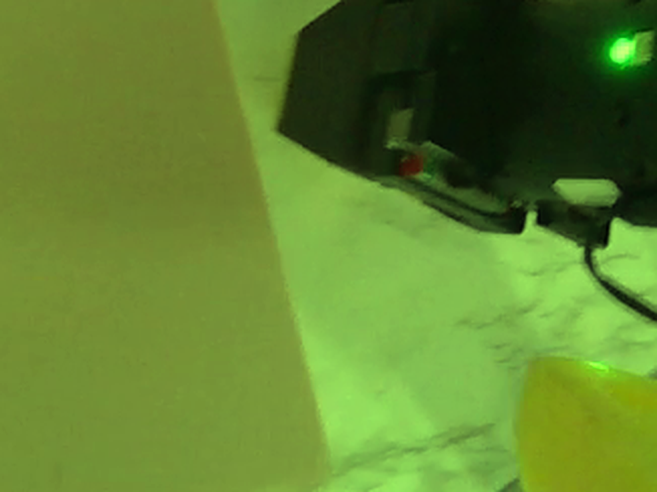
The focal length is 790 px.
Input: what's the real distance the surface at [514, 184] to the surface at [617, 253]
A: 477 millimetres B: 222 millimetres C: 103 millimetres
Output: B
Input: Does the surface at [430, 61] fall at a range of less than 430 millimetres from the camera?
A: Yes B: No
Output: A
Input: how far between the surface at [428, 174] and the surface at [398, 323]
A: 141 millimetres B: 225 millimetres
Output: A
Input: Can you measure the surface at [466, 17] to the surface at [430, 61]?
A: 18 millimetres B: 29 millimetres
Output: A
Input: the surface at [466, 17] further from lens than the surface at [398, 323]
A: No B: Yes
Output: A
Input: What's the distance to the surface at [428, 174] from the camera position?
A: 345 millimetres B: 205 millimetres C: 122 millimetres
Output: B
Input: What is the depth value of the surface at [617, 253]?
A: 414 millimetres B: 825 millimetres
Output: A
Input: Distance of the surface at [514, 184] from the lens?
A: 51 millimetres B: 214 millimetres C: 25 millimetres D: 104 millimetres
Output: B
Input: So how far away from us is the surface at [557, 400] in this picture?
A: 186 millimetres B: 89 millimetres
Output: B
